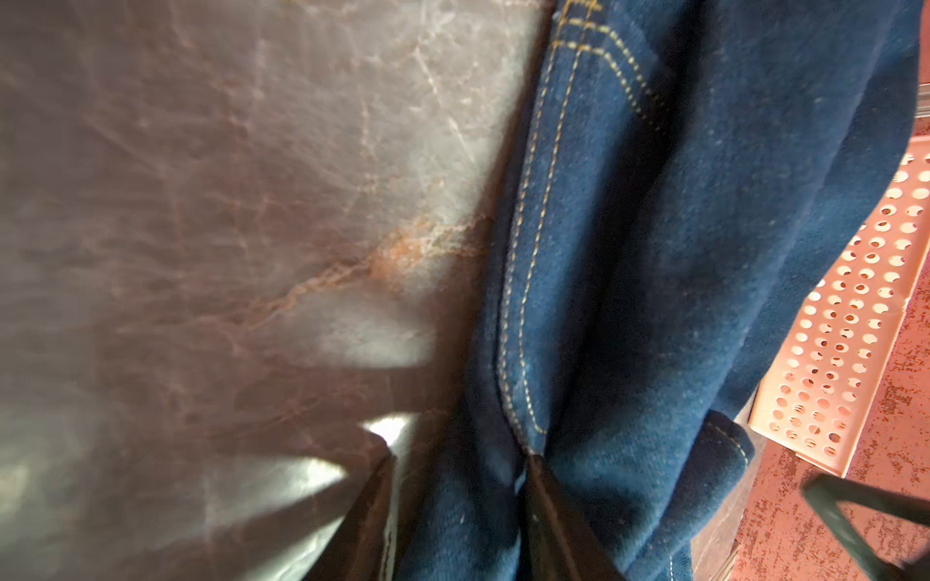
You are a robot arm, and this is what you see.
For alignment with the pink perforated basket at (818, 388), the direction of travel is right.
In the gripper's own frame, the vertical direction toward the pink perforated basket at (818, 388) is down.
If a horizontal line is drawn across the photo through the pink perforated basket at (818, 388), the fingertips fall below it.
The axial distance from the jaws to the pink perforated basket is 0.19 m.
